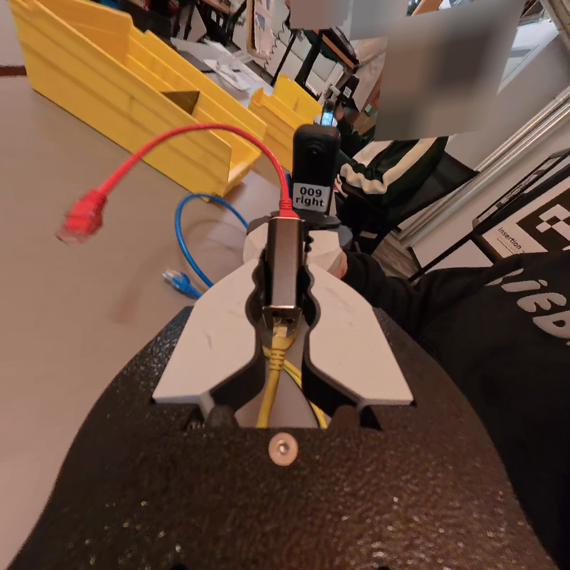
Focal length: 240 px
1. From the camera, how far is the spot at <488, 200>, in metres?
3.069 m
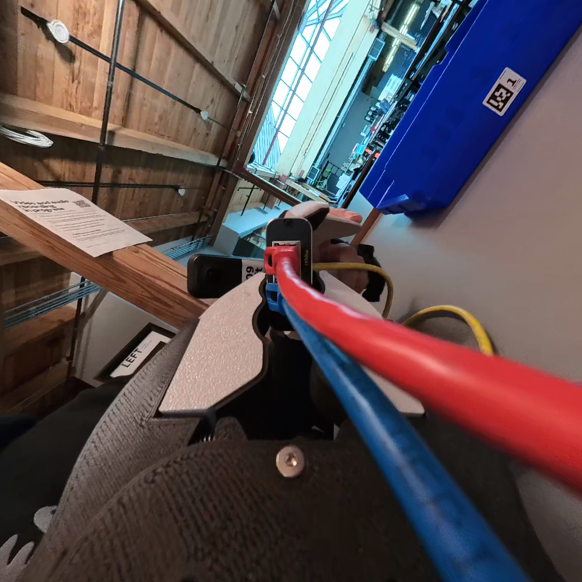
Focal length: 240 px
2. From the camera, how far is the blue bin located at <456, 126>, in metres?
0.300 m
